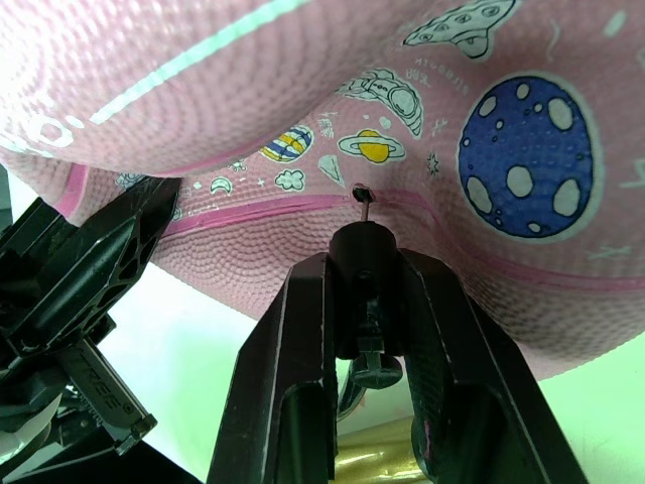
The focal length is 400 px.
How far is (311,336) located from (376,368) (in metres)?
0.027

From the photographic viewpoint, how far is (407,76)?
0.259ft

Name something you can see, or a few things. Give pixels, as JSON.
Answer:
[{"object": "thin metal needle", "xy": [365, 206]}]

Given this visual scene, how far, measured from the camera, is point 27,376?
12.4 centimetres

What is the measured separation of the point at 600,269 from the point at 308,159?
80mm

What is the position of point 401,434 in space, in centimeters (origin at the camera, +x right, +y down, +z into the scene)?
(3.6, 8.9, 17.9)

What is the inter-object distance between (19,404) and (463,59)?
155 millimetres

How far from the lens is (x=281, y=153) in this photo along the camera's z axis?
12.0 centimetres

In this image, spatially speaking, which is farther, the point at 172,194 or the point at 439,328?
the point at 172,194

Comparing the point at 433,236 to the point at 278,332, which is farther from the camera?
the point at 433,236

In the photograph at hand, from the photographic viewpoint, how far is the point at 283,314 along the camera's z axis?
0.235 feet

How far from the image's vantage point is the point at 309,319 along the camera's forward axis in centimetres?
6.9

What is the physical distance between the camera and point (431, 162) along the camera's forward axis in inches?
3.44

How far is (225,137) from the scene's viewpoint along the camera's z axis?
0.194 feet

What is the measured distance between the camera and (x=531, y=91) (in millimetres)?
60

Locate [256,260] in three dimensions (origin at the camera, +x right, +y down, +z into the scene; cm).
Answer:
(-2.2, 0.7, 13.3)

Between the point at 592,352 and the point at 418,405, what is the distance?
34mm
